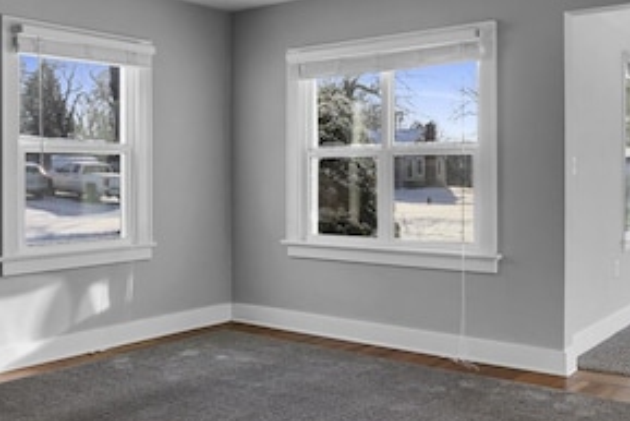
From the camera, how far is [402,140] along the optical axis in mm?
4919

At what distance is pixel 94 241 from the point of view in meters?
5.10

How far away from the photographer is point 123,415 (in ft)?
12.2

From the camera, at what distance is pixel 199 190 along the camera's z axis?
223 inches

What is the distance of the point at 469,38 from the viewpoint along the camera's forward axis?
435cm

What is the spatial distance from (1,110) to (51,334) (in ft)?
4.59

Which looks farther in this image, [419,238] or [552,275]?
[419,238]

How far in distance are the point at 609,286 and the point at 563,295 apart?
101 cm

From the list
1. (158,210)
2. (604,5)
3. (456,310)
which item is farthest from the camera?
(158,210)

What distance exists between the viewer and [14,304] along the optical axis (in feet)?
15.4

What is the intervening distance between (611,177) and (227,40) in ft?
10.2

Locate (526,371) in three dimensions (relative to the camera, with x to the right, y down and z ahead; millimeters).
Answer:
(1245, 950, 4131)

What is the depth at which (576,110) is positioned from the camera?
419cm

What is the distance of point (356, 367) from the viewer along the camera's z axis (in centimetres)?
436

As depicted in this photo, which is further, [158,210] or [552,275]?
[158,210]

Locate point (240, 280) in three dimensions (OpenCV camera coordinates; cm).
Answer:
(-54, 54, 585)

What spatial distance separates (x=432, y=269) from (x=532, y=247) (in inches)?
29.0

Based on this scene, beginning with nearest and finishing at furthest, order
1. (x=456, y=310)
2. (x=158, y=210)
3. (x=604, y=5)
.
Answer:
(x=604, y=5) → (x=456, y=310) → (x=158, y=210)

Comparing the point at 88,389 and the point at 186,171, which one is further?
the point at 186,171

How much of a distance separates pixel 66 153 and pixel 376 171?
199 cm

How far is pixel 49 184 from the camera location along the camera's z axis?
489cm

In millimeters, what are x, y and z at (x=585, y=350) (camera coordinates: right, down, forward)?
(1704, 884, 4366)

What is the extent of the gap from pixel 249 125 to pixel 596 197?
268cm
